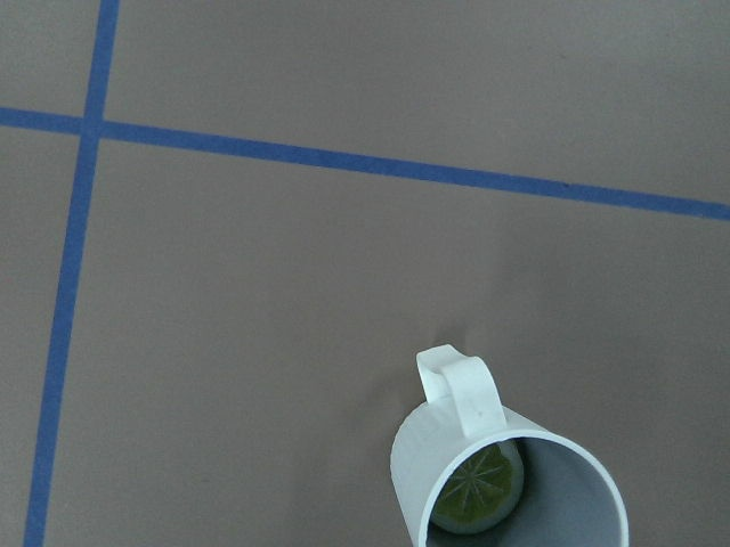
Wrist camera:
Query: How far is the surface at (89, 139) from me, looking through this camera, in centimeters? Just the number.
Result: 28.3
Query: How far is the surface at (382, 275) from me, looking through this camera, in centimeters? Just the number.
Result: 29.5
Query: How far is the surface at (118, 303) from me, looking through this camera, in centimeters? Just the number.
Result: 28.1
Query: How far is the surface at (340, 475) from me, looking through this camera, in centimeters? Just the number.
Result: 28.8
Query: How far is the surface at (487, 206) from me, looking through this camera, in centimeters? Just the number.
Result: 30.2
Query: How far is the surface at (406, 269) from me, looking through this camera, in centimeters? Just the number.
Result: 29.6
